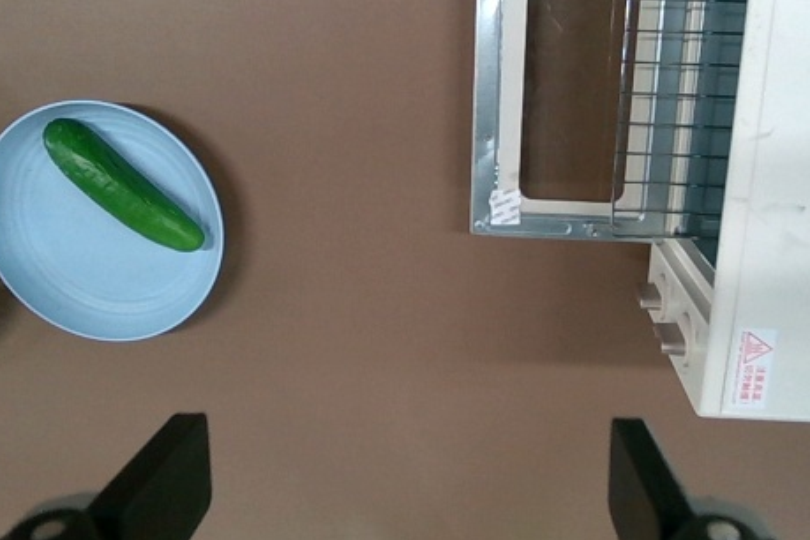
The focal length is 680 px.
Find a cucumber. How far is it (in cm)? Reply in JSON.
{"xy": [82, 156], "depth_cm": 57.2}
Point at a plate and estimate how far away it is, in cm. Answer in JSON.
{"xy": [78, 267], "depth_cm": 63.3}
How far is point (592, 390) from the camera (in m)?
0.654
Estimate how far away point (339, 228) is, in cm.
62.3
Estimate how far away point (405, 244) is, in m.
0.625
